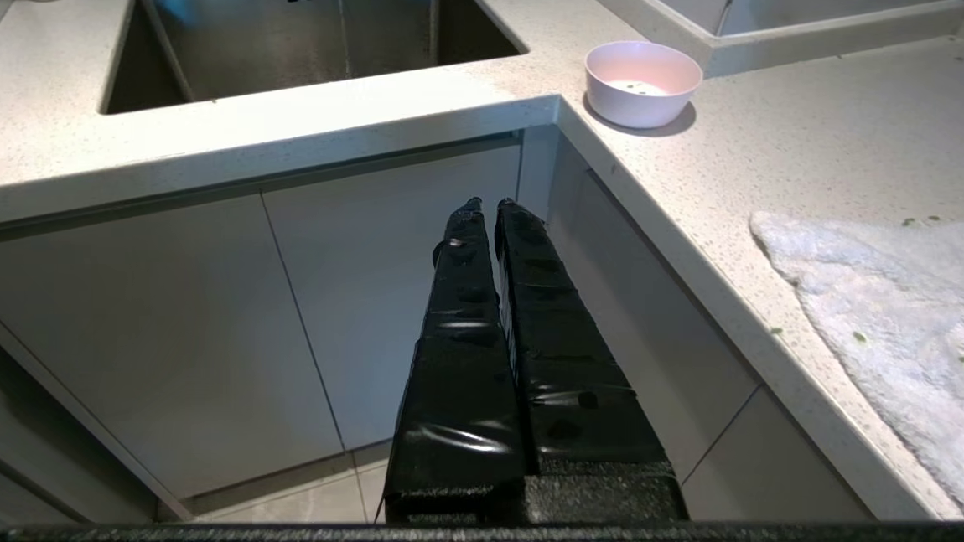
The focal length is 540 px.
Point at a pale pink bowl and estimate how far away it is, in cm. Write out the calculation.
Location: (645, 78)
Edge pixels: (588, 84), (699, 84)
Span in the image = 699 - 588 = 111 px
True span ≈ 11.6 cm
Depth = focal length × true span / span in the image = 540 × 11.6 / 111 = 56.4 cm
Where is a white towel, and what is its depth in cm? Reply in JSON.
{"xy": [891, 283], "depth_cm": 38.2}
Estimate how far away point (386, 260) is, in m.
0.713
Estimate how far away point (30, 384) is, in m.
0.739
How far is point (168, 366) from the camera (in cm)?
72.7
